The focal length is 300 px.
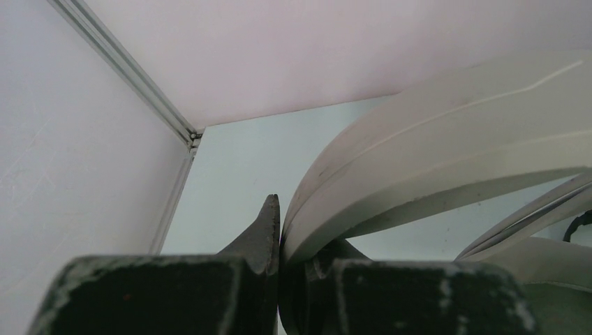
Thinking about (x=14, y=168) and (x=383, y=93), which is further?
(x=383, y=93)

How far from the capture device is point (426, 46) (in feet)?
1.633

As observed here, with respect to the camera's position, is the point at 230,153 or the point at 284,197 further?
the point at 230,153

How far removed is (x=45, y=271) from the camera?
0.432 meters

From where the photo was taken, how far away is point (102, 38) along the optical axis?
52.9cm

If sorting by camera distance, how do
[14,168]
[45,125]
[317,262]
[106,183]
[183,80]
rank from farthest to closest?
[183,80] > [106,183] > [45,125] > [14,168] > [317,262]

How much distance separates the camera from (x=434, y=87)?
68mm

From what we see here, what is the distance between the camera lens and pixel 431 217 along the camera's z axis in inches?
16.53

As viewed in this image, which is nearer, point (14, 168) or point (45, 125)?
point (14, 168)

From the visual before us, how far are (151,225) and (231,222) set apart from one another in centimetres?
21.5

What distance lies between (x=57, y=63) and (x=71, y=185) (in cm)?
19.7

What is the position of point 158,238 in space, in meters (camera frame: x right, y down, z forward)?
(-0.277, 0.139, 0.593)

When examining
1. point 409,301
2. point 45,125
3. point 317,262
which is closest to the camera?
point 409,301

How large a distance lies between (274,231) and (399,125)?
0.054 m

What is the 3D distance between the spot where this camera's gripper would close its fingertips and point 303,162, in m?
0.402

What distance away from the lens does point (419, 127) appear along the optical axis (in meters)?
0.063

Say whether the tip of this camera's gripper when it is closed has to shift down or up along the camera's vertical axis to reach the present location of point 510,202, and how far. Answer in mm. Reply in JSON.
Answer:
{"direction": "down", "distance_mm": 28}

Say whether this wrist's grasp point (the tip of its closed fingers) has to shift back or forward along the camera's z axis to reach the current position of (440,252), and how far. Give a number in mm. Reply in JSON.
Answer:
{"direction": "forward", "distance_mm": 241}

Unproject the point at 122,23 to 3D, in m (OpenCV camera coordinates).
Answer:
(-0.309, -0.254, 0.522)

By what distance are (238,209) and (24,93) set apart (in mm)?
357

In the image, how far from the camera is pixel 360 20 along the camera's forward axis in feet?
1.556

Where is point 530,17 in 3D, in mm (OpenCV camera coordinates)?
(347, -225, 443)

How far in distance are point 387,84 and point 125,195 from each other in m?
0.544

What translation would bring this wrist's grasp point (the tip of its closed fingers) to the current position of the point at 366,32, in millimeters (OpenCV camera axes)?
(115, -240, 340)

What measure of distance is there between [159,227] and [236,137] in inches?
9.69

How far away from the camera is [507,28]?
1.509 ft

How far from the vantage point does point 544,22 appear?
44.7 cm
